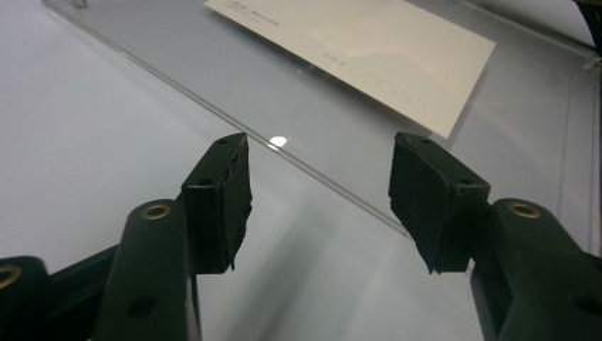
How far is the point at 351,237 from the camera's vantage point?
0.686ft

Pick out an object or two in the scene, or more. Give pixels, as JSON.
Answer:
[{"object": "card", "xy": [369, 49]}]

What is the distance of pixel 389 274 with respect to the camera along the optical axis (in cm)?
20.0
